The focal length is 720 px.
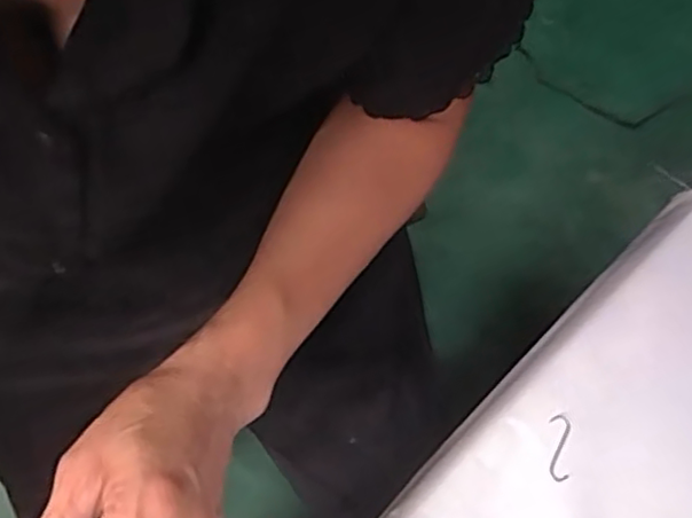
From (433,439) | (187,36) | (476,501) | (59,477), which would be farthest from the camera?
(433,439)

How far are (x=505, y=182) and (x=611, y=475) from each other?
1075 mm

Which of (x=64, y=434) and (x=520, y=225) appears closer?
(x=64, y=434)

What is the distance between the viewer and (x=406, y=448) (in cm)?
54.4

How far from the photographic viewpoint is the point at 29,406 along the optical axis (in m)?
0.55

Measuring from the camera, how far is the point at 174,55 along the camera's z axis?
0.820ft

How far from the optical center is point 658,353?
1.438 feet

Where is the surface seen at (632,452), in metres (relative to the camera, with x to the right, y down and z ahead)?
(0.164, 0.110, 0.412)

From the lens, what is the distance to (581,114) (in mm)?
1431

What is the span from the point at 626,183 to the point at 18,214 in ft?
3.91

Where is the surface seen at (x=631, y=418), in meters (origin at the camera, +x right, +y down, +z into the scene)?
(0.167, 0.093, 0.421)

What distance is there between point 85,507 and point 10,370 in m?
0.27

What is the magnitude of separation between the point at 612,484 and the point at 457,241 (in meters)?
0.99

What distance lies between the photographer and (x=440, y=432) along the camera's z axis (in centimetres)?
58.1

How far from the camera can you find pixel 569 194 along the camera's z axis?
1.36m

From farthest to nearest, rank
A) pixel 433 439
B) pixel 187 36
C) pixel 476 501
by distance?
pixel 433 439
pixel 476 501
pixel 187 36

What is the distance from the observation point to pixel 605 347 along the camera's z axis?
0.44 meters

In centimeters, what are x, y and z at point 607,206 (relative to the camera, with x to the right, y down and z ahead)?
(47.1, -9.4, 130.2)

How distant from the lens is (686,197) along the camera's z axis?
1.610 feet

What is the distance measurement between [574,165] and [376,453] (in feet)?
3.25

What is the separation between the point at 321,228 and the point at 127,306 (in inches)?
6.84

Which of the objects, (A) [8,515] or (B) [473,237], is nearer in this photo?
(A) [8,515]

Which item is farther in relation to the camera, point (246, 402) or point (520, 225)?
point (520, 225)
